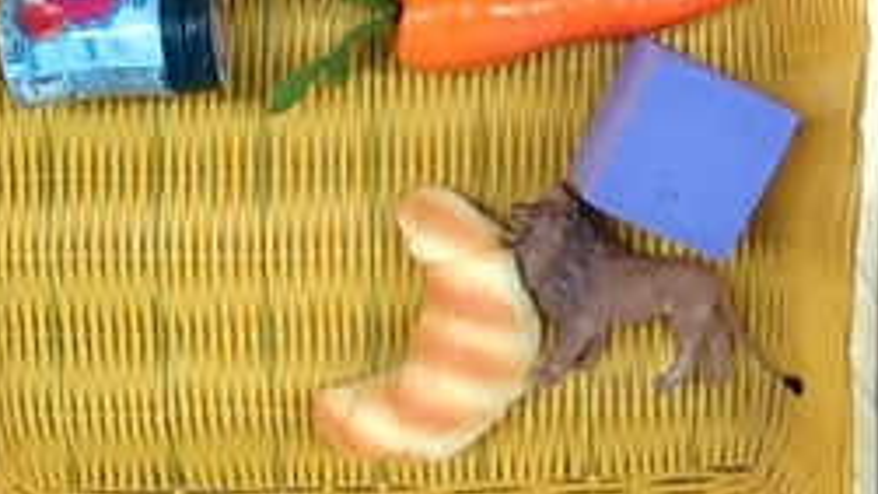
If x increases rightward in the image, is the image x of the purple block seen at <676, 155> minus the image x of the orange carrot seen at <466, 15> positive or negative? positive
Splitting the photo down the middle, which half would be safe to throw away if the part of the yellow basket seen at <110, 296> is needed, left or right? right
To slide the yellow basket seen at <110, 296> away from the centre of the photo, which side of it should I push, left or right? right
If I flick the purple block seen at <676, 155> sideways toward whichever left-or-right border of the image is farthest, does it go right or left? left
The left gripper takes the yellow basket seen at <110, 296> and the right gripper takes the purple block seen at <676, 155>, both held across their width. Which gripper is closed further, right arm or left arm? right arm
